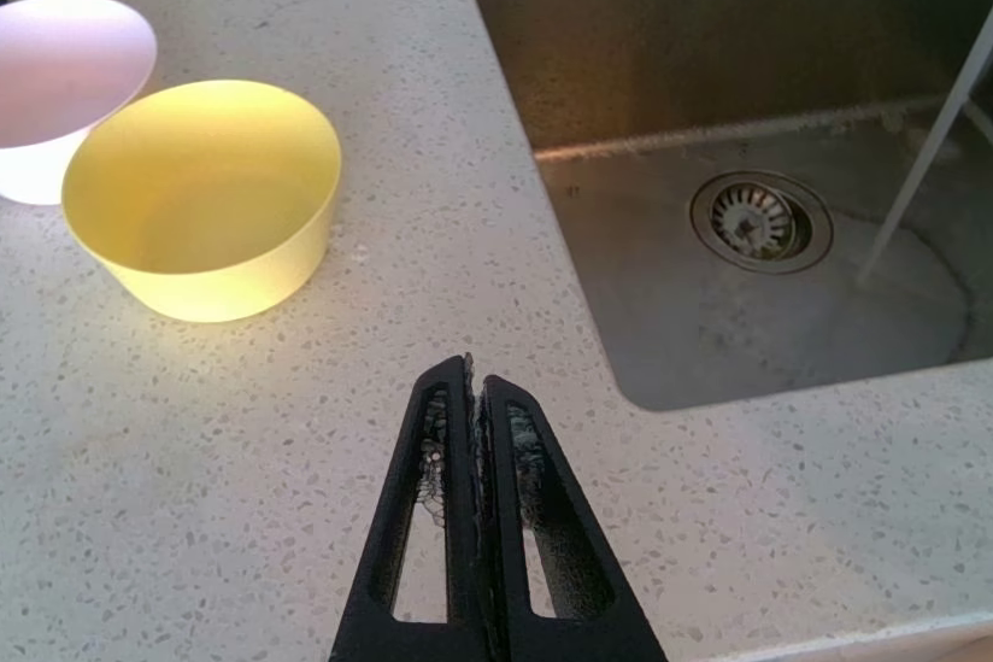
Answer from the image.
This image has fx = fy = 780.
Estimate the distance between the camera and the drain located at (x=757, y=216). Round it.
66 centimeters.

Width of the drain located at (x=757, y=216) please. Round it.
11 centimeters.

